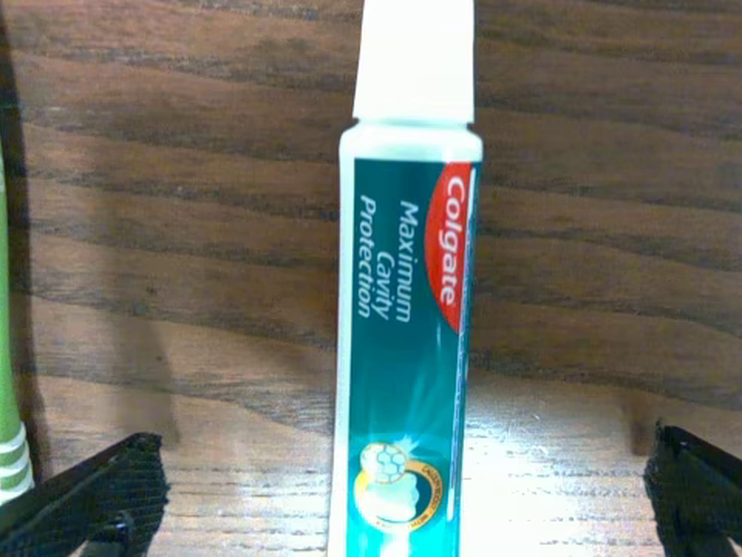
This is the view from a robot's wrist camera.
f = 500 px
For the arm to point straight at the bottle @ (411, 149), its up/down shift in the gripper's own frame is 58 millimetres up.
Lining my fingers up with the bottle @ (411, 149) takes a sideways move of 3 millimetres to the right.
